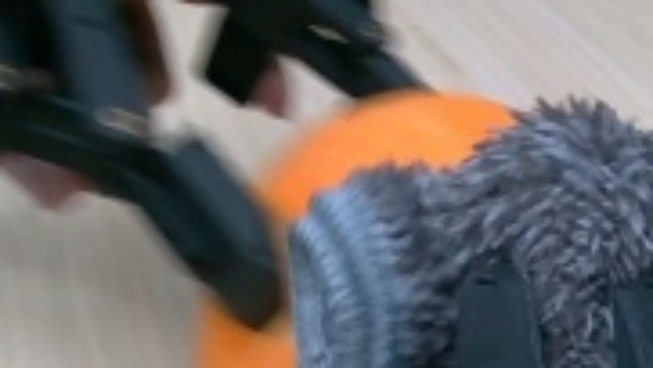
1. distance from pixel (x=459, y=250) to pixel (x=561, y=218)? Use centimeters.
1.6 cm
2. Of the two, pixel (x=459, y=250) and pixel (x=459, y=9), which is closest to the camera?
pixel (x=459, y=250)
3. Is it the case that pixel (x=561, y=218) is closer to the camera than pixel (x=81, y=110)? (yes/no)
yes
